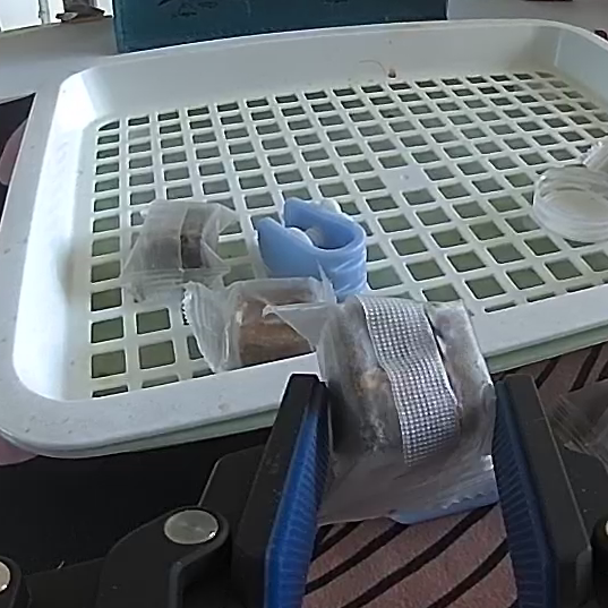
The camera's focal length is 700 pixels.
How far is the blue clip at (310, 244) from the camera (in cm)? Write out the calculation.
Real size ≈ 3.9 cm
Edges: (253, 226), (366, 263)
Size in pixels = √((366 - 253)² + (263 - 226)²) = 119 px
Distance from the camera = focal length · real size / size in pixels = 700 · 3.9 / 119 = 22.9 cm
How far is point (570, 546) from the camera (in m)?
0.073
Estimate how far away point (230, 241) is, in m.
0.247
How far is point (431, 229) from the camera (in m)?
0.260
